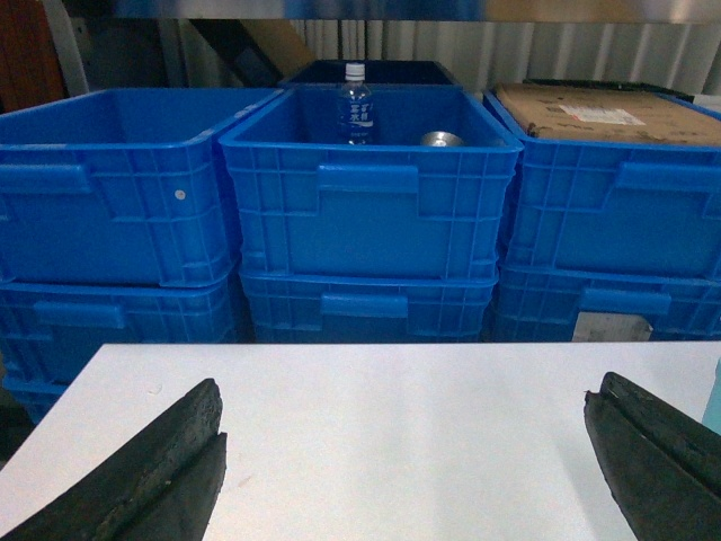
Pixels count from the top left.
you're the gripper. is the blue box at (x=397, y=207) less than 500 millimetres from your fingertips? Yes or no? Yes.
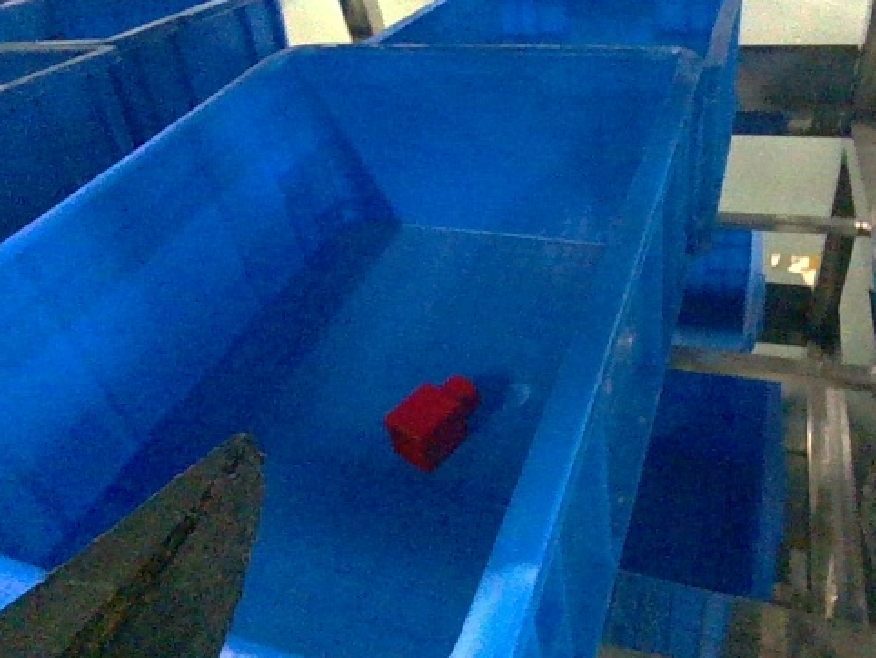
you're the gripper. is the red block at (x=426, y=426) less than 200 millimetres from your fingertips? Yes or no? No.
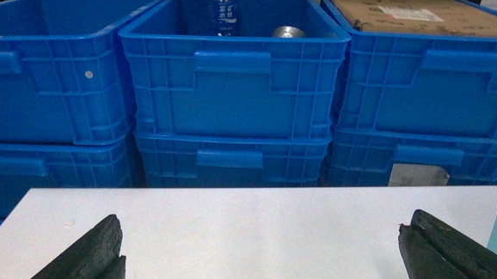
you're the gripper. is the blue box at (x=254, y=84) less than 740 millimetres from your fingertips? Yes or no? Yes.
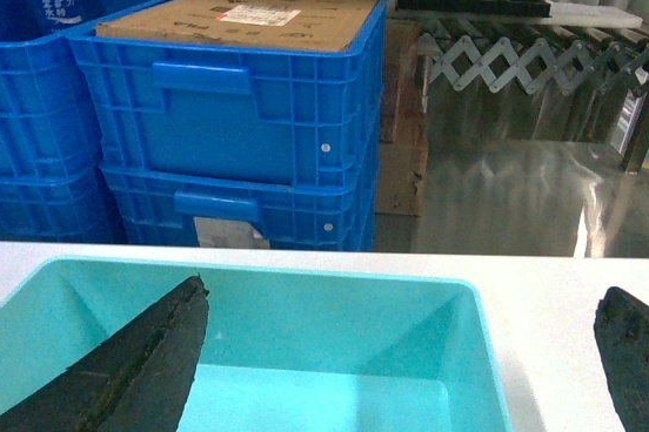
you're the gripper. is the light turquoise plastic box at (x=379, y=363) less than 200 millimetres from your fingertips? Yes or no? No.
